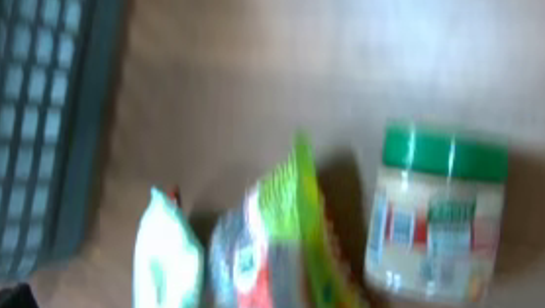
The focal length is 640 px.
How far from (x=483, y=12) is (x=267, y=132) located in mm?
189

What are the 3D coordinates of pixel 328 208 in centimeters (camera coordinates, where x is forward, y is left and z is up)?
(43.4, -3.9, -3.6)

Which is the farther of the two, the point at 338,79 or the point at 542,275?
the point at 338,79

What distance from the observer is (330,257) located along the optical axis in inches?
15.57

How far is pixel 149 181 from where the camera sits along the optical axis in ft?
1.929

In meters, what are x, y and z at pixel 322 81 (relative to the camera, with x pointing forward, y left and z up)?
(0.446, -0.036, 0.051)

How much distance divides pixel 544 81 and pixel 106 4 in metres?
0.463

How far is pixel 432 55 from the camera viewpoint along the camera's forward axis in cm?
38.1

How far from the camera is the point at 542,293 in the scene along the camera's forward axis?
32.4 centimetres

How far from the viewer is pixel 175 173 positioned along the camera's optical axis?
56.2 centimetres

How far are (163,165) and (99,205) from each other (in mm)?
110

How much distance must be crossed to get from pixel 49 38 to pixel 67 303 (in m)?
0.263

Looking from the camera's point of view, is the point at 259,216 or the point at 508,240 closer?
the point at 508,240

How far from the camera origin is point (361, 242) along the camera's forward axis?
412 mm

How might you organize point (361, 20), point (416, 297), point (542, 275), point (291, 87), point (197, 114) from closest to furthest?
point (542, 275)
point (416, 297)
point (361, 20)
point (291, 87)
point (197, 114)

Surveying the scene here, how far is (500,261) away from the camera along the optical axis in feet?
1.119

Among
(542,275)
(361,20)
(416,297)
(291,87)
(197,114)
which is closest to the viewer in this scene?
(542,275)

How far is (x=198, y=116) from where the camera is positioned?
1.785 ft

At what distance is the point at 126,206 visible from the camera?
613 mm

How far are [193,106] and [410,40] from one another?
0.730 ft

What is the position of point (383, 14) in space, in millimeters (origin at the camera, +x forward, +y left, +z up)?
(412, -74, 92)

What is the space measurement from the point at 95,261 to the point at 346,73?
0.342 meters
